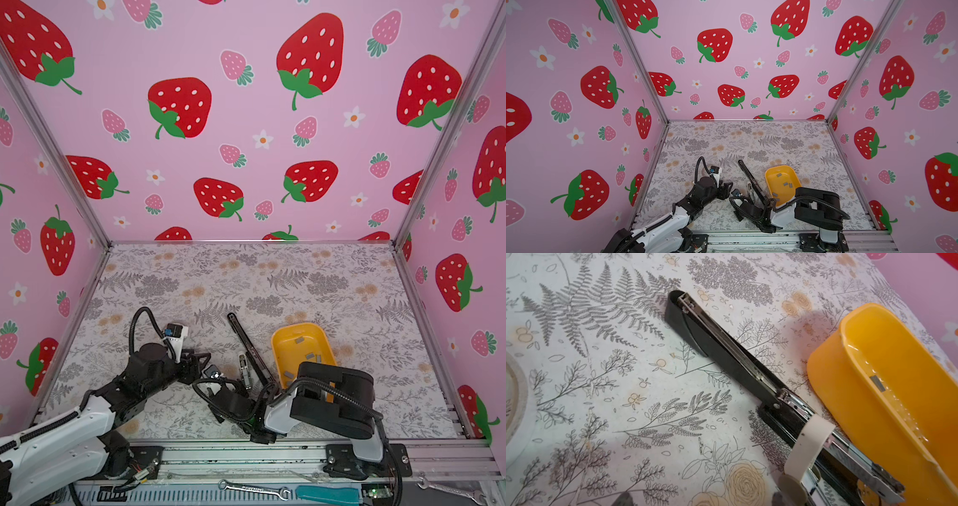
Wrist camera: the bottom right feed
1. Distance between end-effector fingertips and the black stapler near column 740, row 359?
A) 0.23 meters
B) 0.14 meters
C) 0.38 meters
B
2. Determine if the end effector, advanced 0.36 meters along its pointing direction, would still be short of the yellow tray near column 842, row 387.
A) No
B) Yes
A
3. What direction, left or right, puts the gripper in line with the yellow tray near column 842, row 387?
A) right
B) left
A
